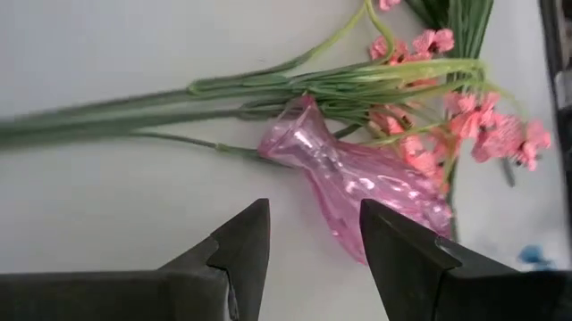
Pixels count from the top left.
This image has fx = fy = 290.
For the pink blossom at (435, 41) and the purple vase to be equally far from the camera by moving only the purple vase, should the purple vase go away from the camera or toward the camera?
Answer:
away from the camera
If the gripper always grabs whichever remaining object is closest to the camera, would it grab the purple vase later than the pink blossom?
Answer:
no
